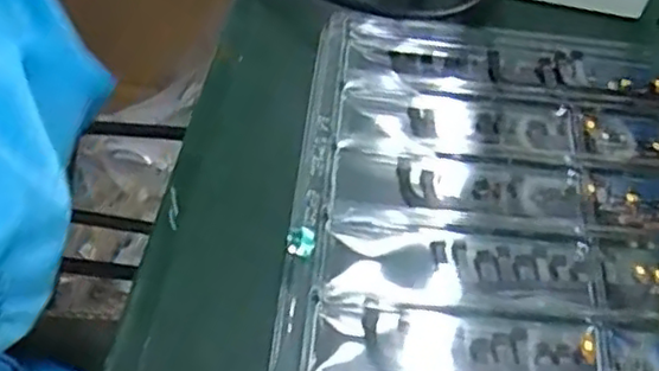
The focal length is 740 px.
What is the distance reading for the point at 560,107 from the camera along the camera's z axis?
383 millimetres

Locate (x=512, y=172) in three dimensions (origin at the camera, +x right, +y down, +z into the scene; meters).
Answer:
(0.091, -0.006, 0.360)

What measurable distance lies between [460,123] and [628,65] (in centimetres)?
10.8

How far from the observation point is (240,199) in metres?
0.516

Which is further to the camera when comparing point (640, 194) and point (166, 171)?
point (166, 171)

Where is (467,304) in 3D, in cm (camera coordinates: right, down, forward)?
(6.1, 5.2, 32.0)

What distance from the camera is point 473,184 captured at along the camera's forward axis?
357 mm

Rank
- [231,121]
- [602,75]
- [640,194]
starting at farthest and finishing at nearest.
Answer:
[231,121] > [602,75] > [640,194]

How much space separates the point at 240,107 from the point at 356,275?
0.176 m

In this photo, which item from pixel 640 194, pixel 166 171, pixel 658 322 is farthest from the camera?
pixel 166 171

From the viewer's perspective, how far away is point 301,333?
0.307m

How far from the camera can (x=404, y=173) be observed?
365mm

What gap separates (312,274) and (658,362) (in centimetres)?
15.3

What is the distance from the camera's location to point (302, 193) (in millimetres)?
338

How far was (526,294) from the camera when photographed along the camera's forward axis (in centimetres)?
32.3

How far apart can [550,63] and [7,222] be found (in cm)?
29.1

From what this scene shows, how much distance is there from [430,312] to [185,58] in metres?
0.579

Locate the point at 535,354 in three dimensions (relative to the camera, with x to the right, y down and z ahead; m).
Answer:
(0.087, 0.072, 0.308)

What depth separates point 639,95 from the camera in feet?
1.292

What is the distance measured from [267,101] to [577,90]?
182 mm

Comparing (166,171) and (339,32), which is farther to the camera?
(166,171)

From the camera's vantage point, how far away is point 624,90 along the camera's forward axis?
399 millimetres

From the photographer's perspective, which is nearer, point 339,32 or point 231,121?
point 339,32
